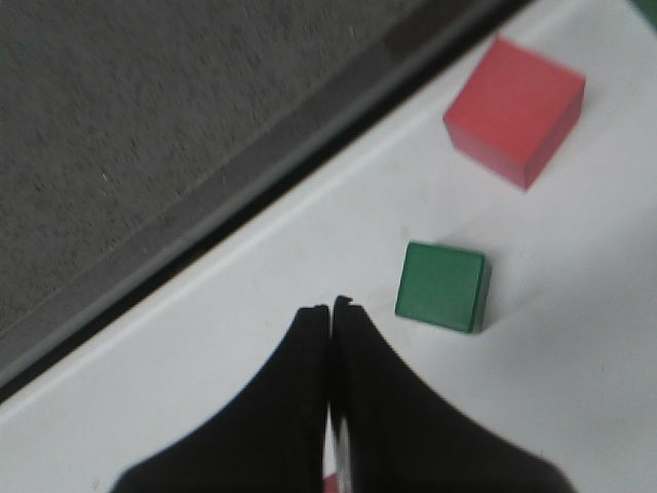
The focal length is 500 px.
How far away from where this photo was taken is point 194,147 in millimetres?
352

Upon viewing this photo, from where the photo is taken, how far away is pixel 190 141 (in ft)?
1.16

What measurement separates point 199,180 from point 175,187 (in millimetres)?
21

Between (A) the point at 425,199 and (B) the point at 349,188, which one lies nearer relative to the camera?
(A) the point at 425,199

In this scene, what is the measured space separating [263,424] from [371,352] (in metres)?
0.03

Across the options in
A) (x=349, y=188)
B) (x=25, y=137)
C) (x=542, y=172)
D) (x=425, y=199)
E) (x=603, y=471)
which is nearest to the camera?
(x=603, y=471)

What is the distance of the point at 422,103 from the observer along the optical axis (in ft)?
1.27

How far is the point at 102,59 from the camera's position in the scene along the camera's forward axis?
16.05 inches

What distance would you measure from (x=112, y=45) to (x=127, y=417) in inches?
12.43

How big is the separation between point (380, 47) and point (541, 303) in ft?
0.64

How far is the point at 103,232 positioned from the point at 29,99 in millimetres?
160

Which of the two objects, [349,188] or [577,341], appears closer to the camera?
[577,341]

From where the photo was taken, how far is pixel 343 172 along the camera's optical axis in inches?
15.95

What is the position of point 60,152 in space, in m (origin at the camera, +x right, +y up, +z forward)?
(-0.216, 0.057, 0.407)

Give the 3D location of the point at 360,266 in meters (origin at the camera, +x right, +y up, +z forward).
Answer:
(0.024, -0.033, 0.385)

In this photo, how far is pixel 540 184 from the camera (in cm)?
34.5

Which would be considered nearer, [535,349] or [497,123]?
[497,123]

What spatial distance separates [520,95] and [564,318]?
14.5 centimetres

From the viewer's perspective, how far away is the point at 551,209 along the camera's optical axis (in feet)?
1.12

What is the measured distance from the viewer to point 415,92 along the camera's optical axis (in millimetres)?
391

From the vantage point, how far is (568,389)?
319mm

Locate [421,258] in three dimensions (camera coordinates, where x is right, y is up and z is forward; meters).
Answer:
(0.058, -0.022, 0.318)

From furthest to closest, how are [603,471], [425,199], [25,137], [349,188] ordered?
1. [25,137]
2. [349,188]
3. [425,199]
4. [603,471]
